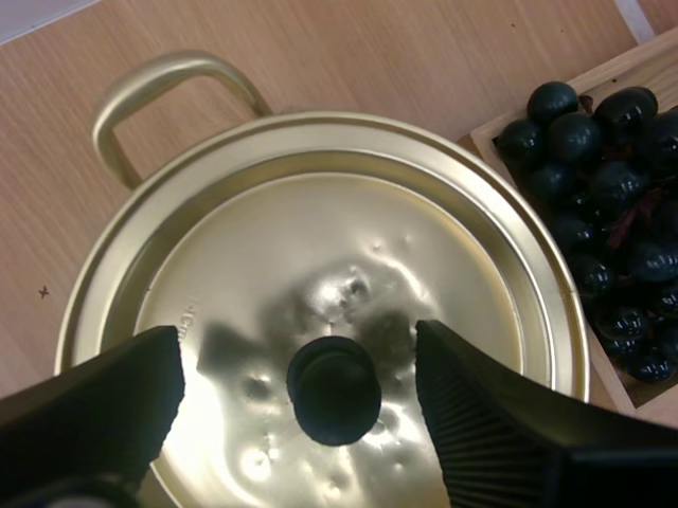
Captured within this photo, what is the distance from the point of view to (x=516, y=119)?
7.74 inches

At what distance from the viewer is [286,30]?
21.6cm

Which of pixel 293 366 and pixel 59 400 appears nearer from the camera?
pixel 59 400

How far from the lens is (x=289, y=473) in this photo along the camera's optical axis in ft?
0.437

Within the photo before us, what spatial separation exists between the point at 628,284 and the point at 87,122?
265 mm

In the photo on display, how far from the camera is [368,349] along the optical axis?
133 mm

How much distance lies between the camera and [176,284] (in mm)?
137

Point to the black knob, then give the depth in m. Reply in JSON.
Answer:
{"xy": [334, 388], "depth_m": 0.107}

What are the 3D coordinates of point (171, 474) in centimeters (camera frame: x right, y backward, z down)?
(-5.8, -13.5, 7.4)

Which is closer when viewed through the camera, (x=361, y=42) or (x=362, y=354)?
(x=362, y=354)

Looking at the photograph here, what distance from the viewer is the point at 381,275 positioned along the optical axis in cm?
13.8

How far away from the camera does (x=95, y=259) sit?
12.8 cm

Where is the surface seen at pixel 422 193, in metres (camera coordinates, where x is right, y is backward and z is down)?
(0.027, -0.145, -0.021)

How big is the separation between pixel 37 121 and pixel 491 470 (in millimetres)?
245

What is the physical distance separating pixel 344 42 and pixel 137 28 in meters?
0.107

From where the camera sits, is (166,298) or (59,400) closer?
(59,400)

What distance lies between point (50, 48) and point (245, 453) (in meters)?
0.216

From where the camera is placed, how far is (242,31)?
0.701 ft
